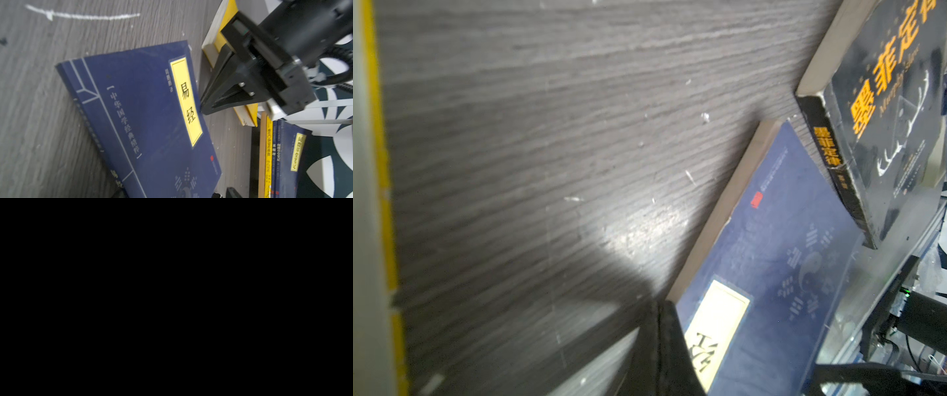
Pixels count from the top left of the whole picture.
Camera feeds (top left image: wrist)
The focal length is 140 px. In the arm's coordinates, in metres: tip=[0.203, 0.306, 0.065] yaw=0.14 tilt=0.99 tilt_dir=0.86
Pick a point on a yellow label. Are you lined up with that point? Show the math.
Yellow label: at (186, 101)
Going straight down, the gripper lands at: (145, 182)
Error right in the picture ≈ 0.054 m
Error up in the picture ≈ 0.069 m
Picture right, in the arm's axes = (cos(yaw), sin(yaw)) = (cos(0.14), sin(0.14)) = (0.990, 0.140)
Picture up, in the arm's axes = (-sin(yaw), cos(yaw)) = (-0.140, 0.990)
Move = error right · picture right + error up · picture up = 0.054 · (0.990, 0.140) + 0.069 · (-0.140, 0.990) = (0.044, 0.076) m
Target = tip + move = (0.203, 0.306) + (0.044, 0.076) = (0.247, 0.382) m
Length of the move = √(0.044² + 0.076²) = 0.088 m
Lined up (within 0.02 m)? 0.088 ≥ 0.02, so no
